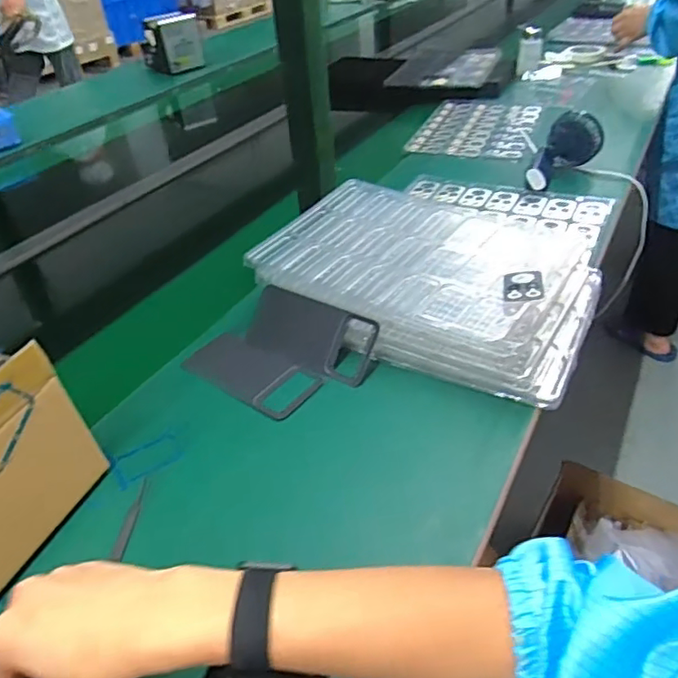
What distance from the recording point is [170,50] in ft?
5.49

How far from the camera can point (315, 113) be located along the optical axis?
70.2cm

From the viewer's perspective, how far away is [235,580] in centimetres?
31.2

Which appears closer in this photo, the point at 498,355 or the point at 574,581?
the point at 574,581

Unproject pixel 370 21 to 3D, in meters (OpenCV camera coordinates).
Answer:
(0.144, -1.448, 2.584)

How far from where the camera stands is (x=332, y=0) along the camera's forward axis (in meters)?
2.57

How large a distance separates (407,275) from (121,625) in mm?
430

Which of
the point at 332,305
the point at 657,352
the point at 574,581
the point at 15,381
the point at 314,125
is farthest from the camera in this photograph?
the point at 657,352

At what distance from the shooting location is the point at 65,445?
0.47 meters

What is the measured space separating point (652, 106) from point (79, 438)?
4.289 ft

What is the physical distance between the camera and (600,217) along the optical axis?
2.662 ft

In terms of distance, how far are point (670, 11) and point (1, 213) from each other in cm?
152.8

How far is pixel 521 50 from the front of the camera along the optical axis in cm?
136.2

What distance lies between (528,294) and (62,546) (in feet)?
1.54

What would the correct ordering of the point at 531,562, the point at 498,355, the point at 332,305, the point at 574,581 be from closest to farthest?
the point at 574,581 → the point at 531,562 → the point at 498,355 → the point at 332,305

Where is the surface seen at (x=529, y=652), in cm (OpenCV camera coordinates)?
(9.0, 14.8, 26.8)

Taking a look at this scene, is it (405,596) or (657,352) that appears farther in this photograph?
(657,352)

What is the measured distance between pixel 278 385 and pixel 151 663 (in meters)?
0.33

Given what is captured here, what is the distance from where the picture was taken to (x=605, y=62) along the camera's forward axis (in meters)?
1.43

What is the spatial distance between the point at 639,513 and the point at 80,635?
1.07 metres

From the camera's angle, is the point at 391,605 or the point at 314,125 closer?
the point at 391,605

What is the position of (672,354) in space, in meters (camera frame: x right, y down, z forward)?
(0.944, 0.043, 1.602)

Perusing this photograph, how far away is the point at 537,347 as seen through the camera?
56.2 cm
